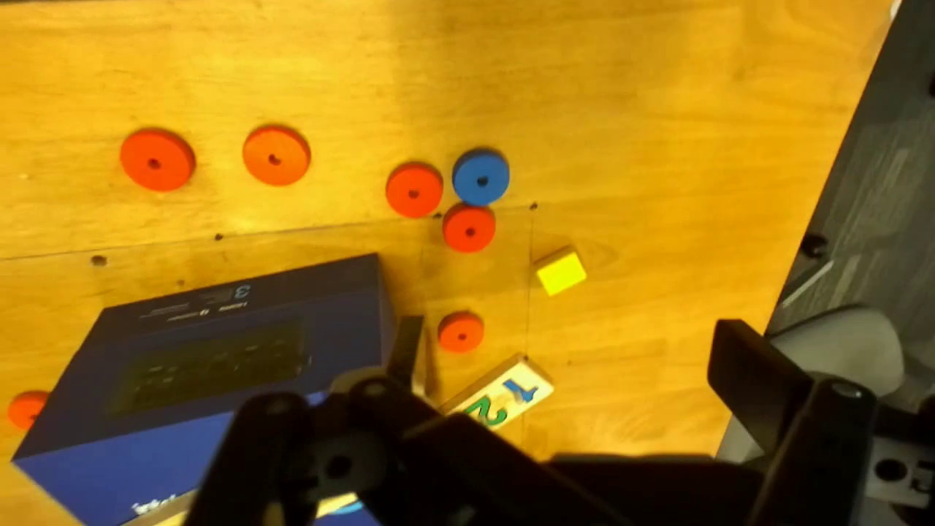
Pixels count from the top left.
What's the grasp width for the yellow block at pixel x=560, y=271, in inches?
Approx. 1.4 inches
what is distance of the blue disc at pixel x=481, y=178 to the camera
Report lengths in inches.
Approx. 14.0 inches
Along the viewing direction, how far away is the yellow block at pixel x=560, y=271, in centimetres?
Approx. 40.3 centimetres
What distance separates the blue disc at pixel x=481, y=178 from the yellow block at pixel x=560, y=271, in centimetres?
Approx. 9.9 centimetres
